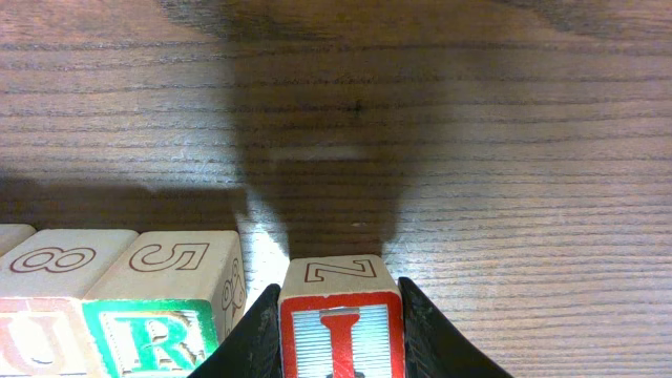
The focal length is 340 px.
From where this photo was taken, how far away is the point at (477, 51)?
About 8.8 cm.
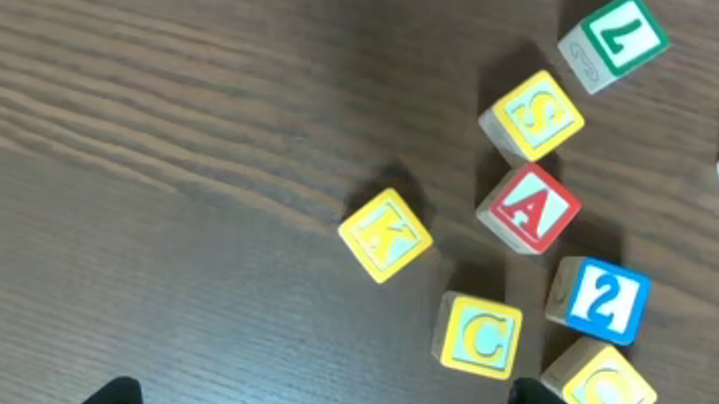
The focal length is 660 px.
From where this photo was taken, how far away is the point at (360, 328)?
About 30.8 cm.
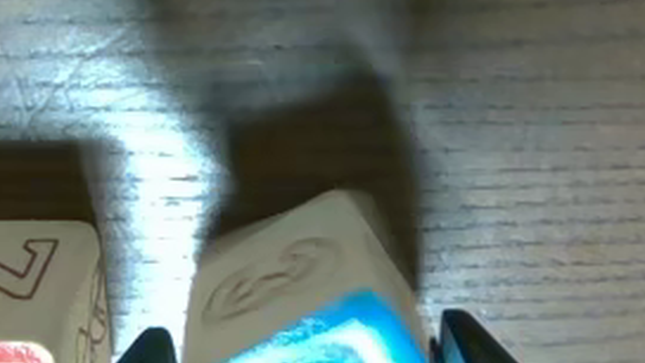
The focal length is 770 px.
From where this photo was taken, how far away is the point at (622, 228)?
About 13.3 cm.
